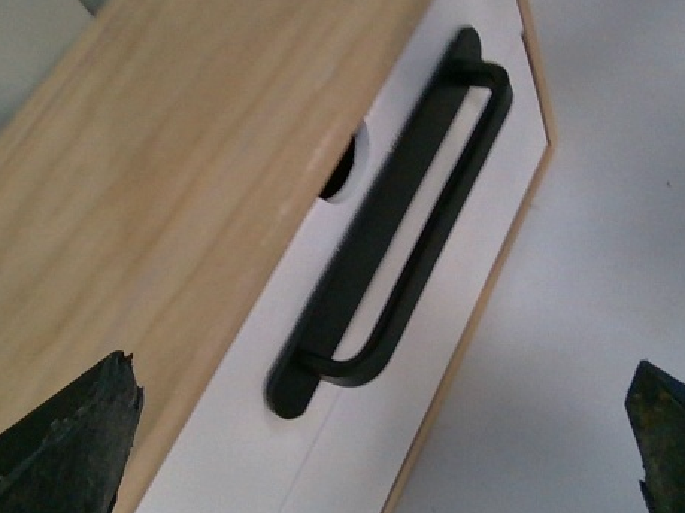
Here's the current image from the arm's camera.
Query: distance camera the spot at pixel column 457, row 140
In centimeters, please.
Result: ~29.3 cm.
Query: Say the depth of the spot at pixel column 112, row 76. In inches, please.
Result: ~13.8 in.
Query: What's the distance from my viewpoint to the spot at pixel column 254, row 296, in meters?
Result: ~0.210 m.
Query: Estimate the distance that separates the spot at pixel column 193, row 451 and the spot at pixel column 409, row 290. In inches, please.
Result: ~3.9 in.
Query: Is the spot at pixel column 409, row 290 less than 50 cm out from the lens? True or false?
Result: True.
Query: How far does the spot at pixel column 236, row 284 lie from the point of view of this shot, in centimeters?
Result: ~20.6 cm.
